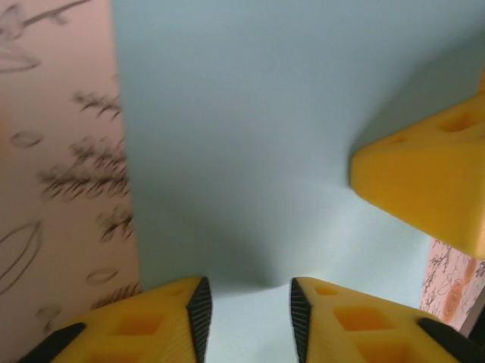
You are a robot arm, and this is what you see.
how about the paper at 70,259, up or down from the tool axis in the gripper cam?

up

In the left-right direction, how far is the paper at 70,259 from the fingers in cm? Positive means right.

-4.4

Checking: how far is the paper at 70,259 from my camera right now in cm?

7.0

